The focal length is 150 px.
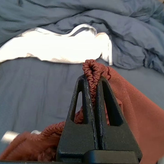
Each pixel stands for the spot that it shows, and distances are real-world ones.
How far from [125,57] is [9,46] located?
0.526 metres

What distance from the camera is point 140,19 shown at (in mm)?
875

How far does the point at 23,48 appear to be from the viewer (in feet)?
1.853

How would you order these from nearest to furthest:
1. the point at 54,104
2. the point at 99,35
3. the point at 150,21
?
the point at 54,104 → the point at 99,35 → the point at 150,21

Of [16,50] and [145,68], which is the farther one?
[145,68]

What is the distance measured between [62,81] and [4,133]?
265 millimetres

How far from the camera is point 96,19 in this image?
68.9cm

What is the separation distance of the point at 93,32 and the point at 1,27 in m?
0.380

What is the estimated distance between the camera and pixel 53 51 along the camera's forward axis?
23.52 inches

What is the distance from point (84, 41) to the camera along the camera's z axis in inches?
25.78

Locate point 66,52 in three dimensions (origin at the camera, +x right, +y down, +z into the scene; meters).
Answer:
(-0.065, -0.122, 0.616)

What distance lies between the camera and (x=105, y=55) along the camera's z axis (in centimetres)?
71.3

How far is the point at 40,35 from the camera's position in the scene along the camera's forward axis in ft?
1.950

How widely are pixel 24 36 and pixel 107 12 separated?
15.91 inches

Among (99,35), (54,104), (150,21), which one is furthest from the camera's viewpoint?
(150,21)

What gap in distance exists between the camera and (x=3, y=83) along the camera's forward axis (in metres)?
0.495

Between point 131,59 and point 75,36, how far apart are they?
0.312 meters

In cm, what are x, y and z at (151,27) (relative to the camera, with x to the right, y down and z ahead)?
(38.1, -30.3, 82.6)

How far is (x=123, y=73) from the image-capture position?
0.731m

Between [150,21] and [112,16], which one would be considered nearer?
[112,16]

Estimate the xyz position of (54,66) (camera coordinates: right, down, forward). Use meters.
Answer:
(-0.113, -0.062, 0.598)

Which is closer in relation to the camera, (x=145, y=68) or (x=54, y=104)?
(x=54, y=104)

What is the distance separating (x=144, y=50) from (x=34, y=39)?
53.5 cm
